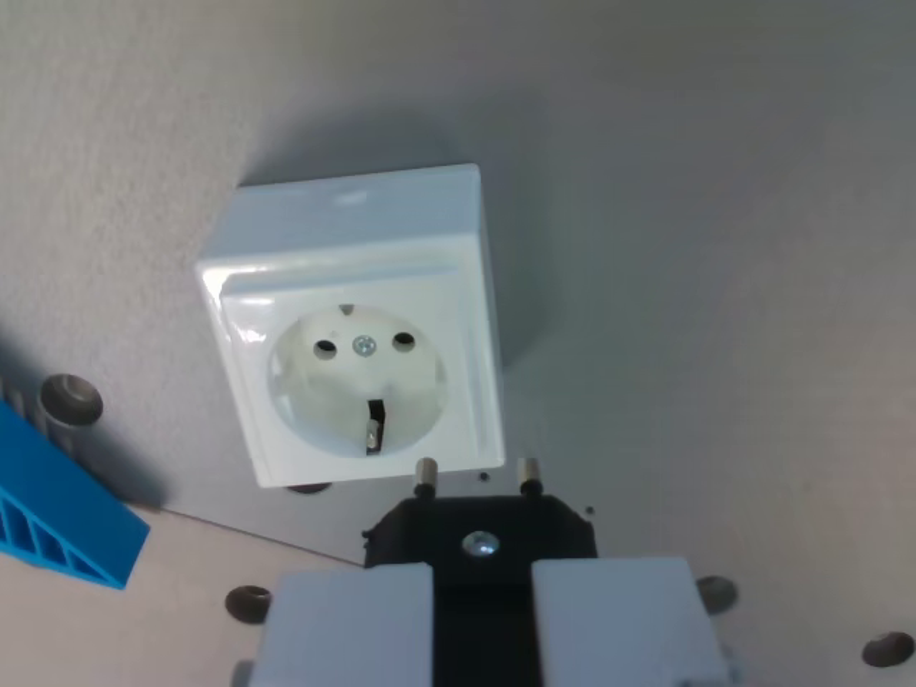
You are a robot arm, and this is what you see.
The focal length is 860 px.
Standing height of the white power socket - 5.1cm
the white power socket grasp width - 6.1cm
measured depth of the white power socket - 20.4cm
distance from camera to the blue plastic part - 24.5cm
